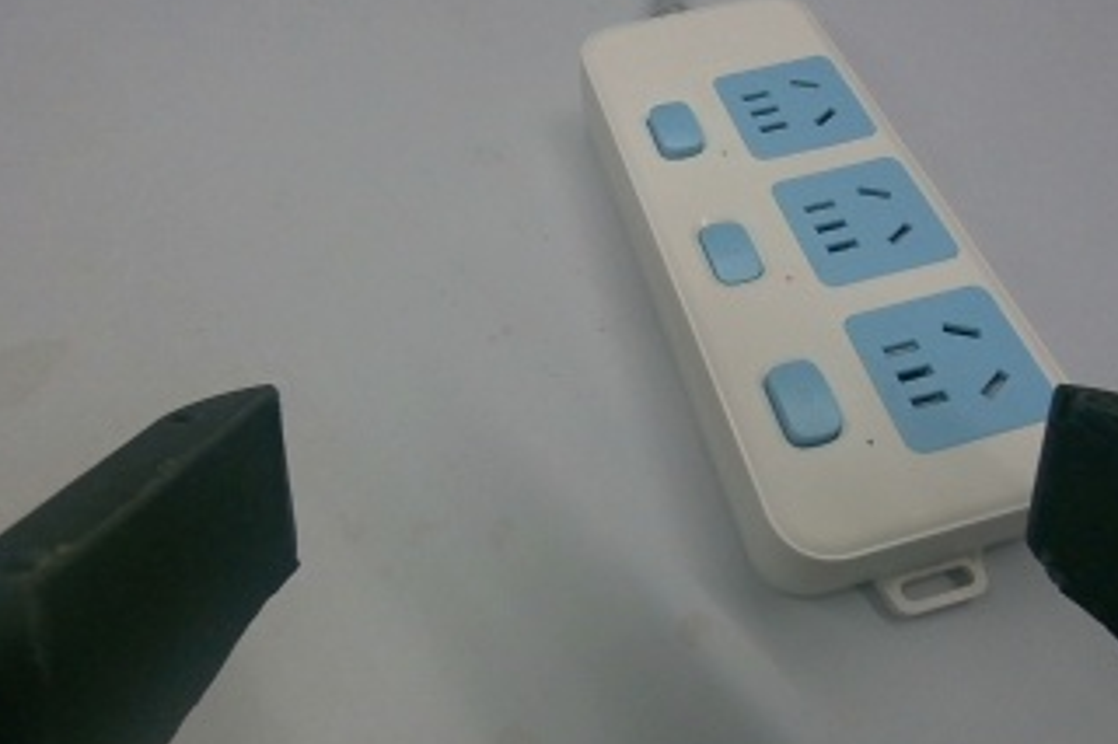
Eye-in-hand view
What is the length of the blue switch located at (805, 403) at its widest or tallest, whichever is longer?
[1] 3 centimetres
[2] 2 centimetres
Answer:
[2]
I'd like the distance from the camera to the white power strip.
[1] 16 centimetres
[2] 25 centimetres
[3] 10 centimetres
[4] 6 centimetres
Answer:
[1]
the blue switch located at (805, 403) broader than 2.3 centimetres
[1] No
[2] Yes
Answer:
[1]
